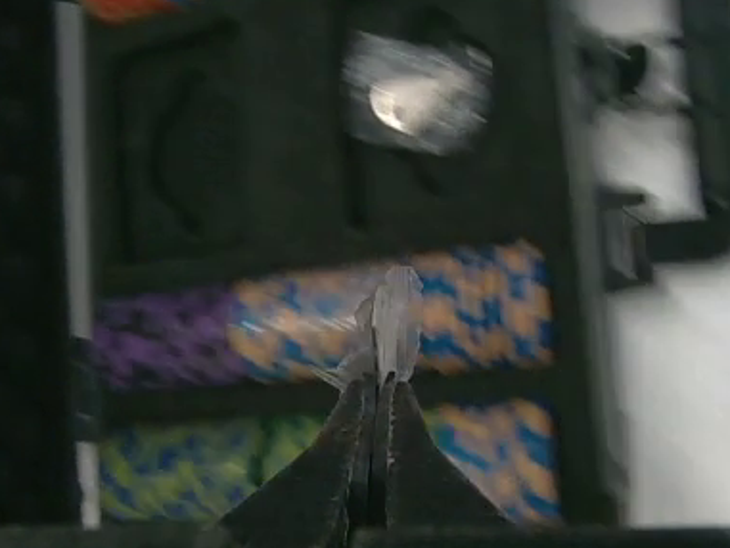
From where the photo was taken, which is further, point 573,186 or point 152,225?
point 152,225

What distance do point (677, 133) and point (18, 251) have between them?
266 mm

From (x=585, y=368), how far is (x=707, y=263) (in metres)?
0.06

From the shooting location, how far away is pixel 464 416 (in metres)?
0.24

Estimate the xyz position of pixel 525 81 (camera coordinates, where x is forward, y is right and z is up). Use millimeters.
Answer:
(251, 54, 65)

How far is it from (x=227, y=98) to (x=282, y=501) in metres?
0.25

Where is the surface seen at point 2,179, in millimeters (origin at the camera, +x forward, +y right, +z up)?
(322, -150, 39)

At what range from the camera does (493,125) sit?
26.5 centimetres

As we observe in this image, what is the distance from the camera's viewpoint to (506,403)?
0.786 feet

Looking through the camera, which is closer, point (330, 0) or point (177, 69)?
point (330, 0)

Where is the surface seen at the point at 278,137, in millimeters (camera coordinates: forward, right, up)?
(290, -32, 52)

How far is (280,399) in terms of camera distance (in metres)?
0.27

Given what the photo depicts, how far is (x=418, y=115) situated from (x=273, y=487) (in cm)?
21.0

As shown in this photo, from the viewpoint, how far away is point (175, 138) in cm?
33.2

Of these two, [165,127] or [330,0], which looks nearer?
[330,0]

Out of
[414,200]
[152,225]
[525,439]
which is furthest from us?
[152,225]

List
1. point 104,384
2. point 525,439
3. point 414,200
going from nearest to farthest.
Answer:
point 525,439 → point 414,200 → point 104,384

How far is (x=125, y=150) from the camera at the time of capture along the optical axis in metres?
0.33

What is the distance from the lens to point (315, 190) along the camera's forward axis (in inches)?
11.05

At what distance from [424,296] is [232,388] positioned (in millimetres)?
85

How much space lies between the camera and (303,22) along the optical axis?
0.29m

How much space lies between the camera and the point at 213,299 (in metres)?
0.28
